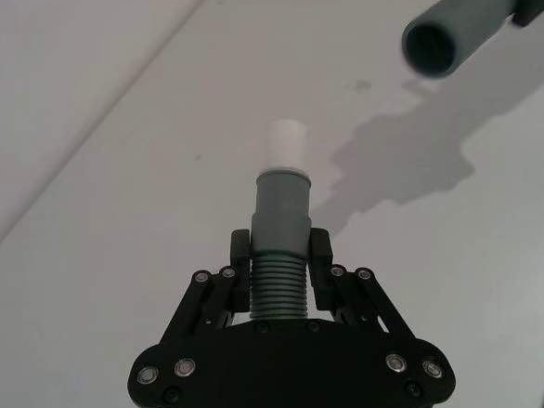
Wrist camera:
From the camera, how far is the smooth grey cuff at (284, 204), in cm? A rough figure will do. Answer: 16 centimeters
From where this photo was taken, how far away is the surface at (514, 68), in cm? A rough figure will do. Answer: 34 centimeters
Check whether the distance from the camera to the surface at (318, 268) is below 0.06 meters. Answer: nope
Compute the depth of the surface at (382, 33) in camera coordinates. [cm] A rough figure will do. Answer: 40 centimeters
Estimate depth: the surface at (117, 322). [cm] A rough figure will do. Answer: 29 centimeters
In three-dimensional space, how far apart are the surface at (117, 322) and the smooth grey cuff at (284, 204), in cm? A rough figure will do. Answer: 21 centimeters
